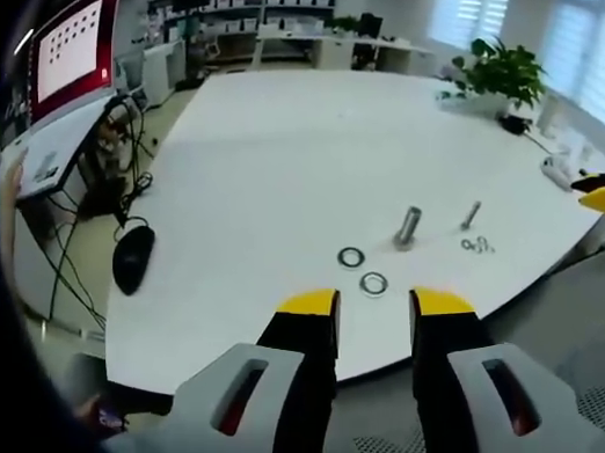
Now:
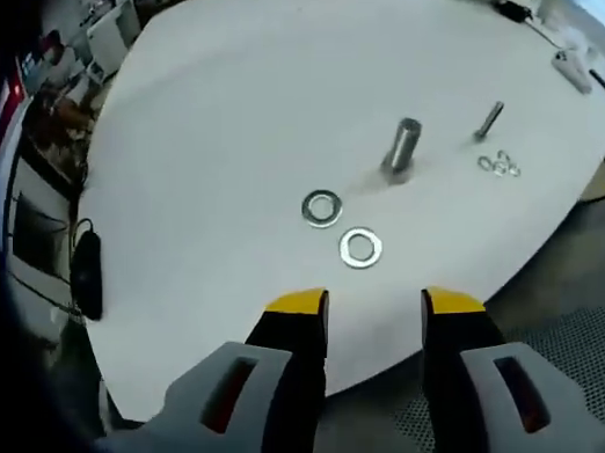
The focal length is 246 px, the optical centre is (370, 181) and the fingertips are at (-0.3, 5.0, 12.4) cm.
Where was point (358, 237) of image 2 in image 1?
[373, 279]
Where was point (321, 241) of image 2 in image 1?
[348, 278]
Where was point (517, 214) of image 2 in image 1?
[488, 279]
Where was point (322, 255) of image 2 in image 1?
[348, 286]
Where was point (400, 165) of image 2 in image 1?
[406, 238]
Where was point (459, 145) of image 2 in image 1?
[449, 230]
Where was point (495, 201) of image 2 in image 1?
[471, 268]
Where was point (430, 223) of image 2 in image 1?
[423, 277]
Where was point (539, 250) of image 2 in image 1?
[505, 305]
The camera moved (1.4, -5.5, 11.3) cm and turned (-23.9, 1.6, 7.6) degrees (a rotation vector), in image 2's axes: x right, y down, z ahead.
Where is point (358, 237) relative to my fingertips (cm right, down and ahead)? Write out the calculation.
In image 1: (373, 279)
Lens distortion: too large to triangulate
Estimated depth ~ 20.7 cm
Right of the camera = (x - centre x) * depth / focal length = (358 - 370) * 20.7 / 246 = -1.0 cm
Down from the camera = (y - centre y) * depth / focal length = (237 - 181) * 20.7 / 246 = 4.7 cm
From the fingertips = (right, down, depth) - fingertips = (-1.0, 4.7, 20.7) - (-0.3, 5.0, 12.4) = (-0.7, -0.3, 8.3) cm
Between the fingers? no
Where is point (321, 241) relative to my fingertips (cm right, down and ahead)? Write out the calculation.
In image 1: (348, 278)
Lens distortion: too large to triangulate
Estimated depth ~ 20.2 cm
Right of the camera ~ -4.2 cm
Down from the camera ~ 5.1 cm
From the fingertips = (right, down, depth) - fingertips = (-4.2, 5.1, 20.2) - (-0.3, 5.0, 12.4) = (-3.9, 0.1, 7.8) cm
Between the fingers? no
